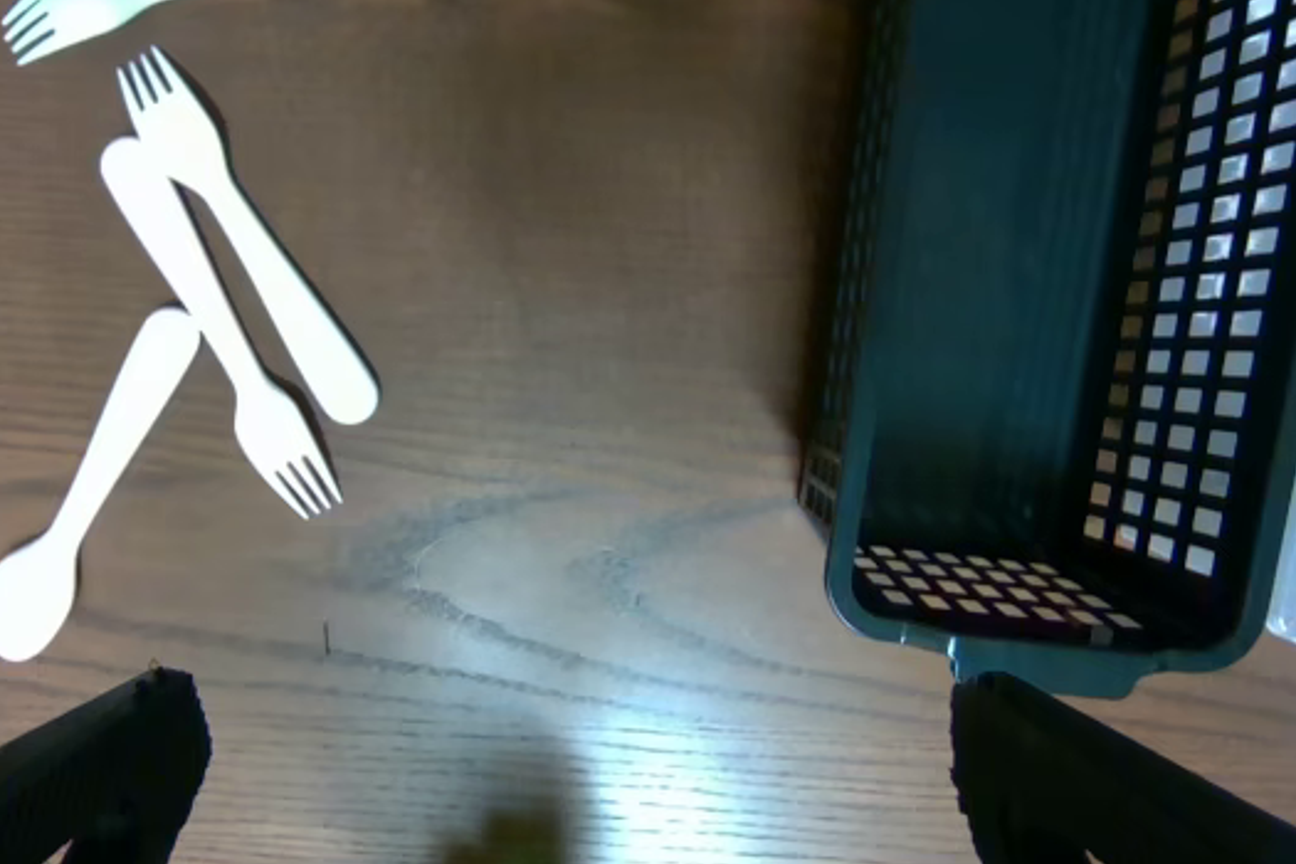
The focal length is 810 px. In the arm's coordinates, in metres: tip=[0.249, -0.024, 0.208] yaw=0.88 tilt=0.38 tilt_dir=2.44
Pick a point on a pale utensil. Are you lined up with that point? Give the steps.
Pale utensil: at (178, 132)
Spot straight below the gripper: (560, 473)
Error right in the image ~ -0.146 m
Error up in the image ~ 0.130 m
Image right, in the arm's axes = (cos(yaw), sin(yaw)) = (cos(0.88), sin(0.88)) = (0.637, 0.771)
Image up, in the arm's axes = (-sin(yaw), cos(yaw)) = (-0.771, 0.637)
Move = error right * image right + error up * image up = -0.146 * (0.637, 0.771) + 0.130 * (-0.771, 0.637) = (-0.193, -0.030) m
New position = tip + move = (0.249, -0.024) + (-0.193, -0.030) = (0.056, -0.054) m
Length of the move = sqrt((-0.193)**2 + (-0.030)**2) = 0.195 m
Lined up (within 0.02 m)? 0.195 >= 0.02, so no
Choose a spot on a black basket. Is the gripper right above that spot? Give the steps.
Black basket: at (1072, 317)
Spot straight below the gripper: (560, 473)
Error right in the image ~ 0.196 m
Error up in the image ~ 0.064 m
Image right, in the arm's axes = (cos(yaw), sin(yaw)) = (cos(0.88), sin(0.88)) = (0.637, 0.771)
Image up, in the arm's axes = (-sin(yaw), cos(yaw)) = (-0.771, 0.637)
Move = error right * image right + error up * image up = 0.196 * (0.637, 0.771) + 0.064 * (-0.771, 0.637) = (0.076, 0.192) m
New position = tip + move = (0.249, -0.024) + (0.076, 0.192) = (0.325, 0.168) m
Length of the move = sqrt(0.076**2 + 0.192**2) = 0.206 m
Lined up (within 0.02 m)? 0.206 >= 0.02, so no
